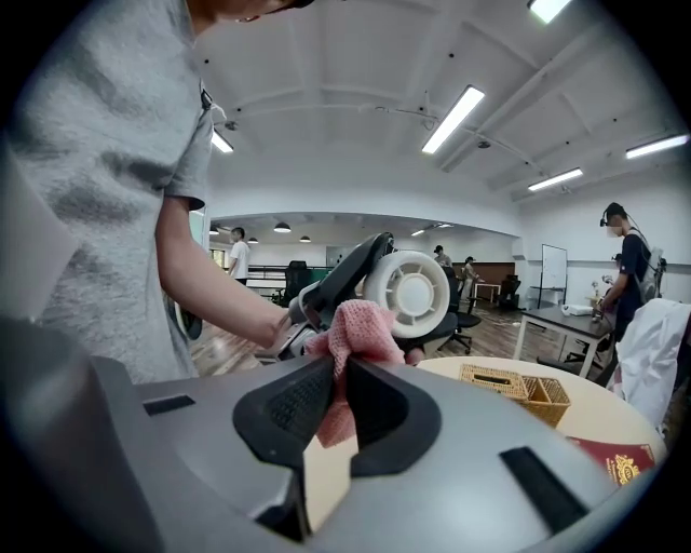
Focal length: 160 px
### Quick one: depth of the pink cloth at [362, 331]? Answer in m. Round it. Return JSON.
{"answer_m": 0.1}

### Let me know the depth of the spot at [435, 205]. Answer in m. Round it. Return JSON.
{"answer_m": 3.2}

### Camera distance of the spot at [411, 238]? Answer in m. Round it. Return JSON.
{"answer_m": 4.9}

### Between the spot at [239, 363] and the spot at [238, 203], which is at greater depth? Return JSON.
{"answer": "spot at [238, 203]"}

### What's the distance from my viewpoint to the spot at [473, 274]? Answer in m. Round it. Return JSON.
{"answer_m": 4.1}

